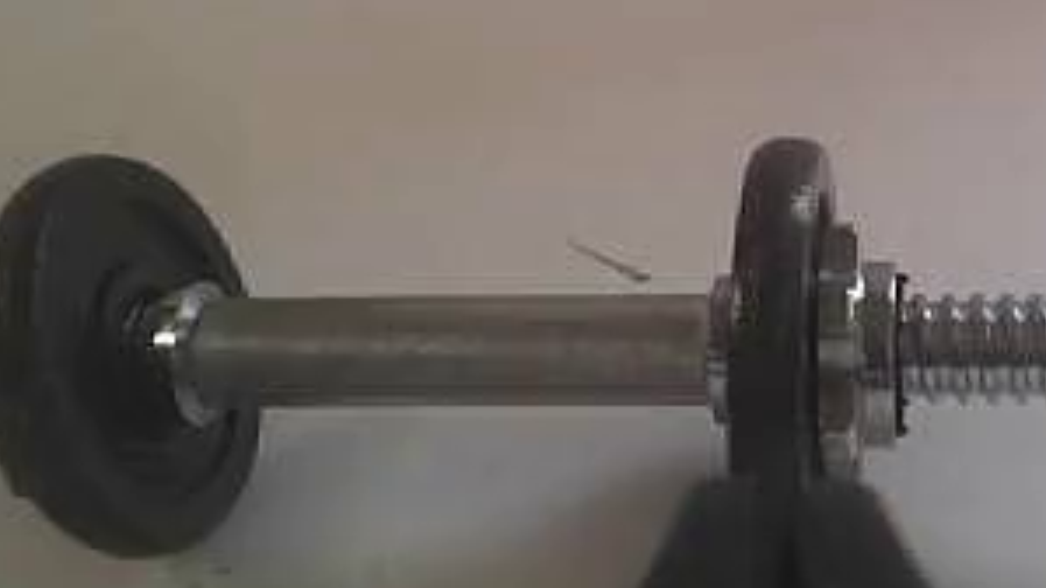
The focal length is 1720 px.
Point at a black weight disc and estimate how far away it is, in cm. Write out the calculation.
Position in the image: (99, 232)
Edges: (111, 158), (122, 553)
Size in pixels = √((122 - 111)² + (553 - 158)²) = 395 px
Actual size ≈ 9.1 cm
Distance = focal length × actual size / size in pixels = 1720 × 9.1 / 395 = 39.6 cm
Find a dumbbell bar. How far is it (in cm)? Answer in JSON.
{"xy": [113, 362], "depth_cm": 39.3}
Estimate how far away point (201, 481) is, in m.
0.415
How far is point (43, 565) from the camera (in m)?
0.413
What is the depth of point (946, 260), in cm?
51.0
